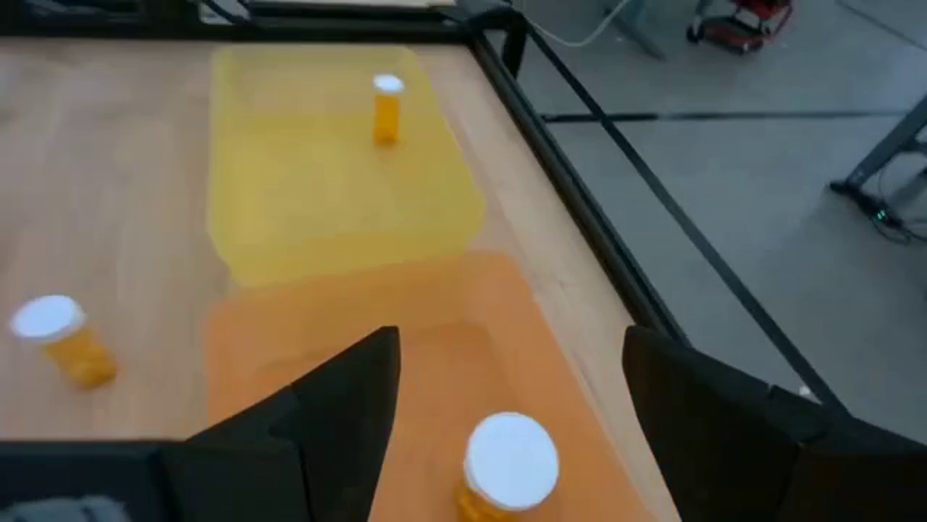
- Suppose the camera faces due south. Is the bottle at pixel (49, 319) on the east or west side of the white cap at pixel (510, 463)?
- east
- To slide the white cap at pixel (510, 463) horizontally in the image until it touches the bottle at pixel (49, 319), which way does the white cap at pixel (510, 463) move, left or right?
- left
